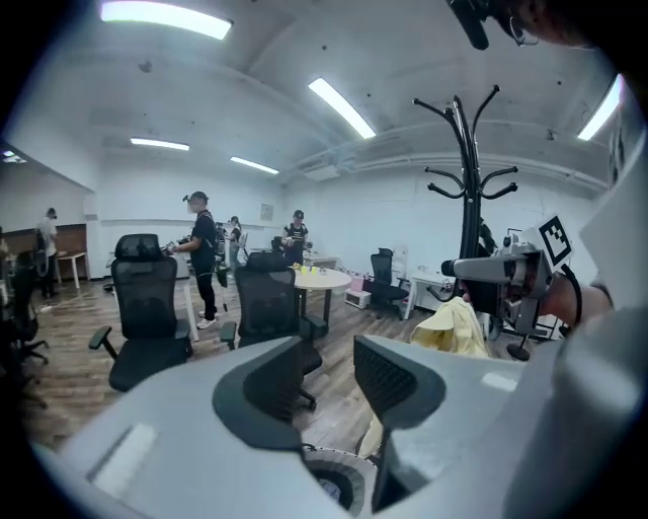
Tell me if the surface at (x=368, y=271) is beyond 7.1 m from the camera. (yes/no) no
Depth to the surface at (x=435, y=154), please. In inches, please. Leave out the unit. 69.2
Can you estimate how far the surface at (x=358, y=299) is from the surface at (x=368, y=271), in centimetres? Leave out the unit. 85.3
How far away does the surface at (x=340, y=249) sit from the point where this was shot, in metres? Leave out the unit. 3.708
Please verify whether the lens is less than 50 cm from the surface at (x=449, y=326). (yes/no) yes
